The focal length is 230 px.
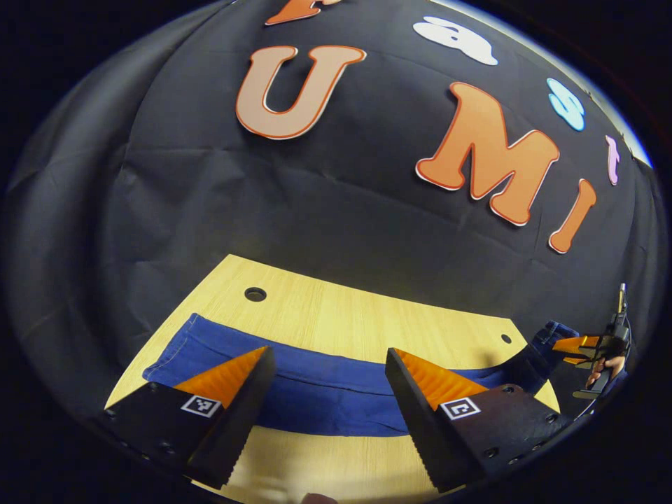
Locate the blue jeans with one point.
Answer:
[311,395]

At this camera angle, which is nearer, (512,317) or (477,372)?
(477,372)

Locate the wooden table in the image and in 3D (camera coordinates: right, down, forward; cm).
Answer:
[340, 314], at (1.3, 19.1, 57.9)

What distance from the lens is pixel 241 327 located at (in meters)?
0.433

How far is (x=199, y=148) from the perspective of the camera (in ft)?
1.546

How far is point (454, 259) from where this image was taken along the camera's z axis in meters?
0.583

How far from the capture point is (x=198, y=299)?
463mm

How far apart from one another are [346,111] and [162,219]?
0.633 m

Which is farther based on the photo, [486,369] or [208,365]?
[486,369]

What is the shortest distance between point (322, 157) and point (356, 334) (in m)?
0.482

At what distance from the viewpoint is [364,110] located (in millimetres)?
373

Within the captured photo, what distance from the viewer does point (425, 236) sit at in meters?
0.549

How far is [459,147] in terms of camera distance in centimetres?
38.8

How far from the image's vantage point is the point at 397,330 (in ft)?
1.879

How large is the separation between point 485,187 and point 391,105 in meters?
0.305

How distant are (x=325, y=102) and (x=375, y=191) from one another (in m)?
0.256

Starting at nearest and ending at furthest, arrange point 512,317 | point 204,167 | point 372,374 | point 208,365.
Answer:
point 208,365
point 372,374
point 204,167
point 512,317

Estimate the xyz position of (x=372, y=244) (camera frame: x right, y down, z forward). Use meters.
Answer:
(0.098, -0.022, 0.589)

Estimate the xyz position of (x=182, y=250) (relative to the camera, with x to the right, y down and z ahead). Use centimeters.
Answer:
(-51.5, -1.0, 62.6)
